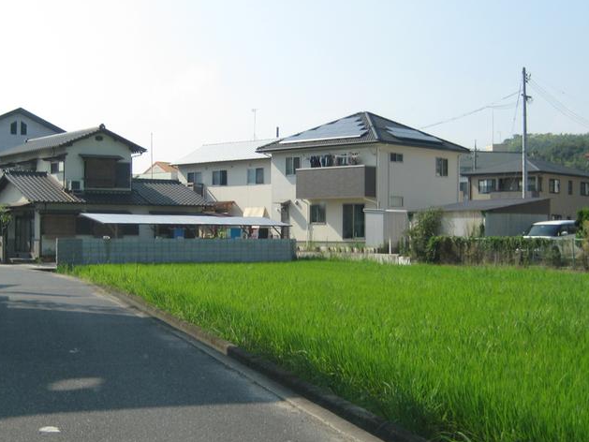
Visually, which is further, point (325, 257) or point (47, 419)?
point (325, 257)

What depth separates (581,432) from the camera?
4.43 metres

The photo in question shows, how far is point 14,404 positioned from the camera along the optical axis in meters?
6.79

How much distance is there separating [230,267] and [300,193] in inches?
684

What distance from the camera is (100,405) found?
6.78 metres

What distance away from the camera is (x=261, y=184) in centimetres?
4881

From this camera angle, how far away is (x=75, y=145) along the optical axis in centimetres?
4302

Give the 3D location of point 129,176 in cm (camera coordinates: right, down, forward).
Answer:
(-888, -239, 4447)

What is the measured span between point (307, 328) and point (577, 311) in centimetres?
402

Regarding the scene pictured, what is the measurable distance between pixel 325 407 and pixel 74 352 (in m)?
4.08

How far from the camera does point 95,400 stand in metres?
7.02

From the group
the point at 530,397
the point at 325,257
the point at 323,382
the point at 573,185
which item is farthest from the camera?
the point at 573,185

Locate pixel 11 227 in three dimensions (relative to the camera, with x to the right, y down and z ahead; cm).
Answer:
(-1458, 32, 4231)

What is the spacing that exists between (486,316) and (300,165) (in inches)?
1355

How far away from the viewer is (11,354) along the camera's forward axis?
9547 mm

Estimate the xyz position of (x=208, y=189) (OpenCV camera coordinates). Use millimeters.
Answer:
(-5404, -1956, 51769)

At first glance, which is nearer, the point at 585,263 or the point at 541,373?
the point at 541,373

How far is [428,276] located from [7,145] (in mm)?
41824

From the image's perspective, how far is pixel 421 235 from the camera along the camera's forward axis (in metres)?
29.8

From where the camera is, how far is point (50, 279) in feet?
82.4

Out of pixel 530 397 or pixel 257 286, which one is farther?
pixel 257 286

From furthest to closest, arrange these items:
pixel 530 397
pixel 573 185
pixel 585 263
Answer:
pixel 573 185
pixel 585 263
pixel 530 397

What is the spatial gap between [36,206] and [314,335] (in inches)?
1303
